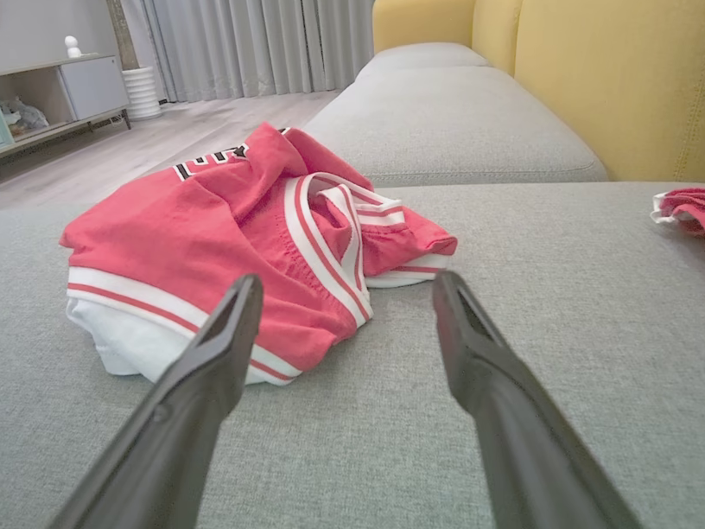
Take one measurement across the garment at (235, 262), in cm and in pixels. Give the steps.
Physical size ~ 19.9 cm
Endpoints: (101, 361), (358, 173)
Size in the image = sqrt((358 - 101)**2 + (361 - 173)**2) = 318 px
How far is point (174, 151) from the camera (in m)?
2.298
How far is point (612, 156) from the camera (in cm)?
69.1
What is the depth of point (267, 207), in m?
0.253
